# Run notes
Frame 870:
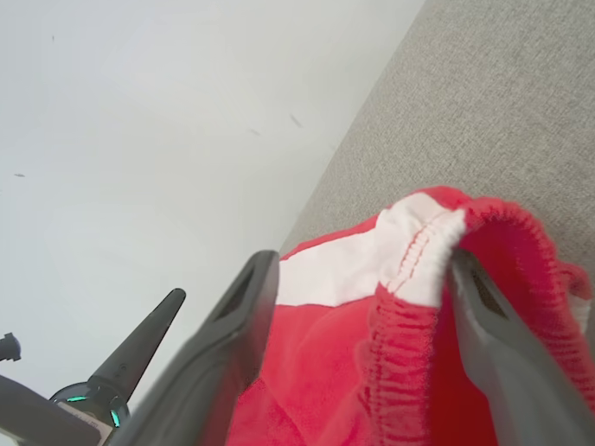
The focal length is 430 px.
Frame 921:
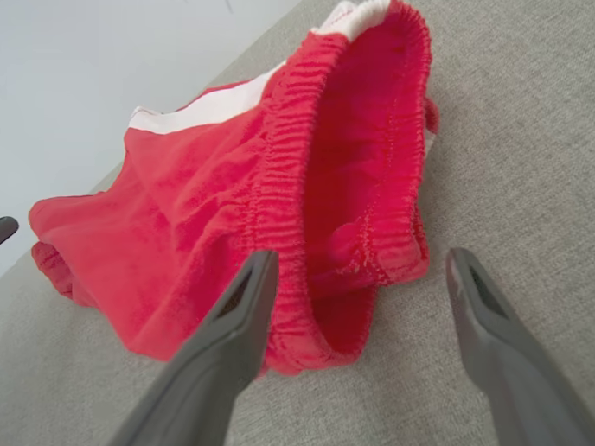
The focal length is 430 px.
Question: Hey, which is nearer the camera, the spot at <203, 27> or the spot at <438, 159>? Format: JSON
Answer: {"answer": "spot at <438, 159>"}

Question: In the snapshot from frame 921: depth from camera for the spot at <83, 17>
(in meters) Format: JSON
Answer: {"answer_m": 0.498}

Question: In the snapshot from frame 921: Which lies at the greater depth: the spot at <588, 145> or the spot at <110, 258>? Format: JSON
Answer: {"answer": "spot at <110, 258>"}

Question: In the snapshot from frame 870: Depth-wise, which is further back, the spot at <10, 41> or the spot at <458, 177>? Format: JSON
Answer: {"answer": "spot at <10, 41>"}

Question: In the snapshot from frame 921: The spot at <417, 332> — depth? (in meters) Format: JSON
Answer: {"answer_m": 0.137}

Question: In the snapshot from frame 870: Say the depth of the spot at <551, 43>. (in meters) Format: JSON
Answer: {"answer_m": 0.153}

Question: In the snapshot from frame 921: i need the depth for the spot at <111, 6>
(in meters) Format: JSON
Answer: {"answer_m": 0.492}

